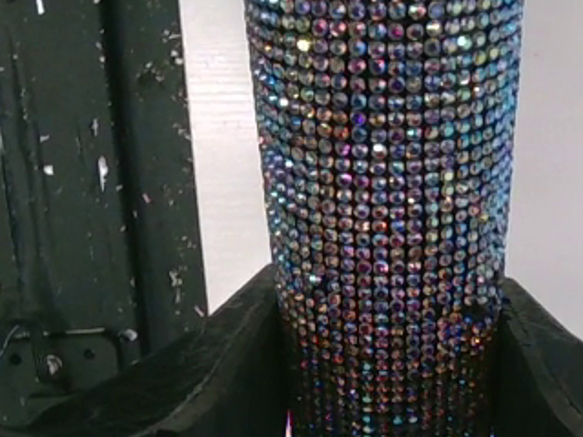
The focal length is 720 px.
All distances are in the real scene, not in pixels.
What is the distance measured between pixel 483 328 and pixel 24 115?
1.165 ft

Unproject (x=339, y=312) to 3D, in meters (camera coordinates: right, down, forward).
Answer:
(0.007, 0.013, 0.099)

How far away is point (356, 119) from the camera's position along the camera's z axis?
0.086 metres

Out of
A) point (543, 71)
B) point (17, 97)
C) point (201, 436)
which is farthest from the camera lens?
point (17, 97)

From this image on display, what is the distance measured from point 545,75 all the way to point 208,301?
22.9 cm

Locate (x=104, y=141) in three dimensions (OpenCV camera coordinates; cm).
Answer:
(-9.9, -4.2, 40.5)

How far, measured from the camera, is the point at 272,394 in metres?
0.085

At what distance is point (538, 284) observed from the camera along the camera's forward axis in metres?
0.399

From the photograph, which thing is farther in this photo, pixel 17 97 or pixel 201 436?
pixel 17 97

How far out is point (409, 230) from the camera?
0.092 meters

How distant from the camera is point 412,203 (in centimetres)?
9.0

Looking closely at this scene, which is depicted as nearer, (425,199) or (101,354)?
(425,199)

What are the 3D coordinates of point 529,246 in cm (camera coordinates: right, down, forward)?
(13.7, 1.6, 39.6)

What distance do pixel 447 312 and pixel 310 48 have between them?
0.135ft

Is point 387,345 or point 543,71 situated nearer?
point 387,345

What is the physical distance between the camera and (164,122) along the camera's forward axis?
15.98 inches

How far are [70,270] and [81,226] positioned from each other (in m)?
0.025

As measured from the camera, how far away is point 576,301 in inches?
15.70

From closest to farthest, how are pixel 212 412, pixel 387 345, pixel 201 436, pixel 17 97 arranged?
pixel 201 436 → pixel 212 412 → pixel 387 345 → pixel 17 97

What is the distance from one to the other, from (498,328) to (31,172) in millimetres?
352

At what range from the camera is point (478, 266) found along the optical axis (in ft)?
0.321

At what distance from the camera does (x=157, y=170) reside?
411 mm
